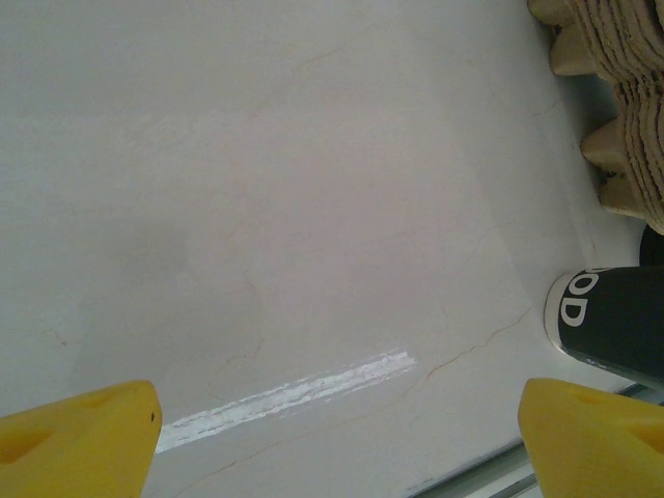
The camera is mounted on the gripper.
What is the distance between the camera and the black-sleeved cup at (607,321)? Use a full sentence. The z-distance from the camera to the black-sleeved cup at (607,321) is 9.3 inches.
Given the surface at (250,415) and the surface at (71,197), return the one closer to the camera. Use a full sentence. Checking the surface at (250,415) against the surface at (71,197), the one with less depth is the surface at (71,197).
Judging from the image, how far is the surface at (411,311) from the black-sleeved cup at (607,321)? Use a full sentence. The 3D distance between the surface at (411,311) and the black-sleeved cup at (607,321) comes to 4.5 inches.
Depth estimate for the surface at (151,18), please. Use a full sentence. The surface at (151,18) lies at roughly 7.2 inches from the camera.
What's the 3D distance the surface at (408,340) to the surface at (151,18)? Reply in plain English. Straight-line distance, the surface at (408,340) to the surface at (151,18): 8.3 inches.
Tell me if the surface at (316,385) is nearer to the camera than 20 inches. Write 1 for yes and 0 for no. 1
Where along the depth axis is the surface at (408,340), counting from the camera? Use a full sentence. The depth of the surface at (408,340) is 9.4 inches.
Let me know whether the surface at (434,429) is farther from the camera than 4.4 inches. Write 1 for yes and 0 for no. 1
